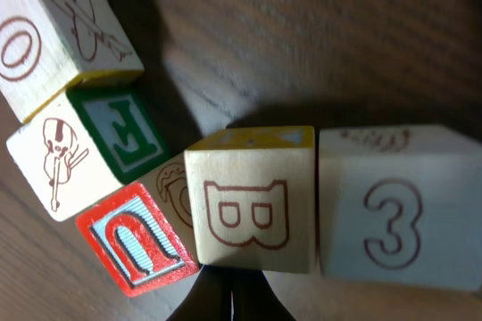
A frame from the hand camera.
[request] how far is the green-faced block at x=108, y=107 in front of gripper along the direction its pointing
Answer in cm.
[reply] 1.5 cm.
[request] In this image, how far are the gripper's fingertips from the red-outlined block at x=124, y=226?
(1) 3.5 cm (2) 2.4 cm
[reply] (1)
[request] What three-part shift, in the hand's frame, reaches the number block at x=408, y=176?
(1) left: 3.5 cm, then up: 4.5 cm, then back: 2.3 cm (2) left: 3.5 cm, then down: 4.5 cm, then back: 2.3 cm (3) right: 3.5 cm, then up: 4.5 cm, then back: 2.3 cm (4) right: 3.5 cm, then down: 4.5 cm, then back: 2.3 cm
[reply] (3)
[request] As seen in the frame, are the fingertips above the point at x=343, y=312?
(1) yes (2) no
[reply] (1)
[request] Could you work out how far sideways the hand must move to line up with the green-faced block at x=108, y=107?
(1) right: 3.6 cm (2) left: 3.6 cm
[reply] (2)
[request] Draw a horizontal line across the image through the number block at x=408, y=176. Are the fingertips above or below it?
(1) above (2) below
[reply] (2)
